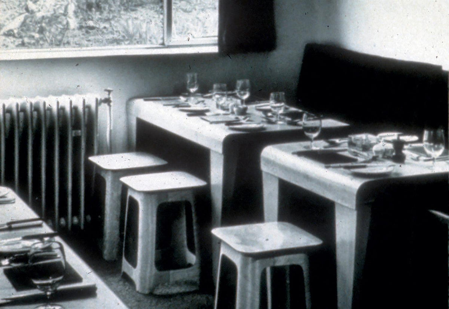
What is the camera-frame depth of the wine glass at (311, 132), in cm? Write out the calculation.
Edge pixels: (311, 113), (311, 148)
Actual span parallel to the image plane ≈ 14.6 cm
Span in pixels = 148 − 113 = 35 px
Focal length ≈ 650 px
Distance = focal length × actual span / span in pixels = 650 × 14.6 / 35 = 271.1 cm
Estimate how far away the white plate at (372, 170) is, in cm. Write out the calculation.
Edge pixels: (351, 172), (394, 168)
Actual span parallel to the image plane ≈ 15.4 cm
Span in pixels = √((394 − 351)² + (172 − 168)²) = 43 px
Distance = focal length × actual span / span in pixels = 650 × 15.4 / 43 = 232.8 cm
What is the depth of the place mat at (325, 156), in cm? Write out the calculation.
Edge pixels: (293, 152), (357, 159)
Actual span parallel to the image plane ≈ 25.6 cm
Span in pixels = √((357 − 293)² + (159 − 152)²) = 64 px
Distance = focal length × actual span / span in pixels = 650 × 25.6 / 64 = 260.0 cm
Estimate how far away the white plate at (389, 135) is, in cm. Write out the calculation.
Edge pixels: (377, 135), (401, 134)
Actual span parallel to the image plane ≈ 10.8 cm
Span in pixels = √((401 − 377)² + (135 − 134)²) = 24 px
Distance = focal length × actual span / span in pixels = 650 × 10.8 / 24 = 292.5 cm
